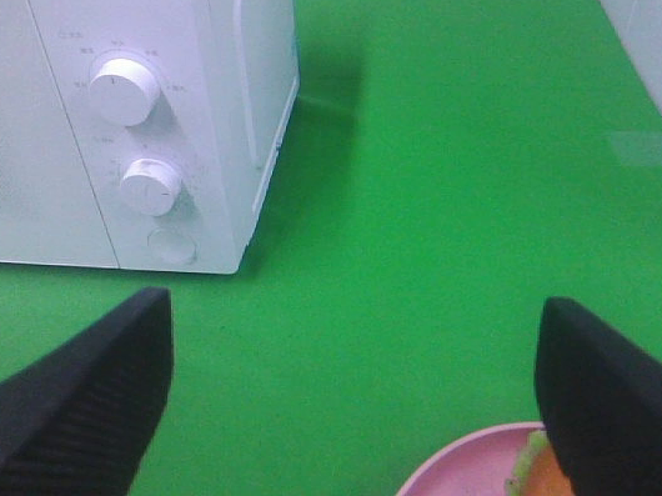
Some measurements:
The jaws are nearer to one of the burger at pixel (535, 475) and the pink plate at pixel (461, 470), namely the burger.
